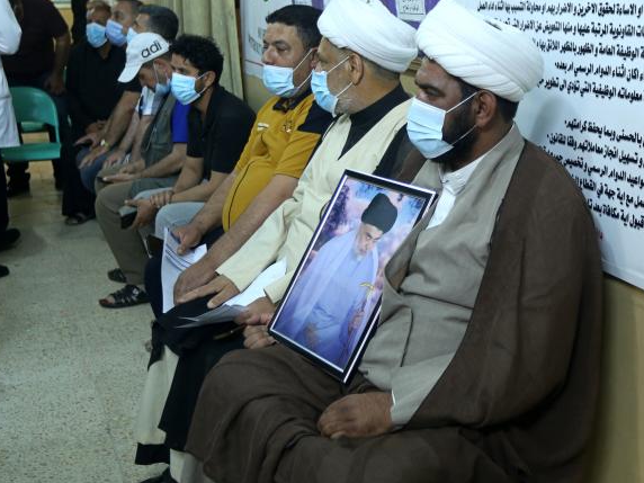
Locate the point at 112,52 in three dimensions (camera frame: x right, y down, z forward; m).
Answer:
(-1.28, -1.16, 5.37)

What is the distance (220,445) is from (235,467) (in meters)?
0.06

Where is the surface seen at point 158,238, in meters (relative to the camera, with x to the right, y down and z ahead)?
(-0.65, -0.01, 3.51)

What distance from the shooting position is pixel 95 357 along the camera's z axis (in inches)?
138

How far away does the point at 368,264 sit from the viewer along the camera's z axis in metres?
2.01

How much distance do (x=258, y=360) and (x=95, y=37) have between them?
3.84m

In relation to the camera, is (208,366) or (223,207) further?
(223,207)

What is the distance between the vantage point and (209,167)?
358cm

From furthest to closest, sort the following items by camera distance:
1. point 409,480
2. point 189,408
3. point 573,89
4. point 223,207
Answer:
point 223,207, point 189,408, point 573,89, point 409,480

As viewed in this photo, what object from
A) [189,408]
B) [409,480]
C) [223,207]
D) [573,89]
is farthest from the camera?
[223,207]

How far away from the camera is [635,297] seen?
5.78 ft

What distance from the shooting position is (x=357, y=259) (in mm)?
2037

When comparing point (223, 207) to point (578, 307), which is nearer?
point (578, 307)

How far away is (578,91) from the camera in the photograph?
1.88 metres

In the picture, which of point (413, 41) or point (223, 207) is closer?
point (413, 41)

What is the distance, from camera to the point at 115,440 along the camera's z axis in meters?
2.86

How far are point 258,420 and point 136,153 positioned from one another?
285 cm

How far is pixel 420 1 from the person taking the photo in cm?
264

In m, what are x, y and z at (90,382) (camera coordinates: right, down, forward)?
(-0.85, 0.52, 3.29)

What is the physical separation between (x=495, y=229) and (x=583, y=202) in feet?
0.63

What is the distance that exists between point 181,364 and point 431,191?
81 cm

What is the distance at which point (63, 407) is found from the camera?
10.2 ft

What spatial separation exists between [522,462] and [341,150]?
109 centimetres
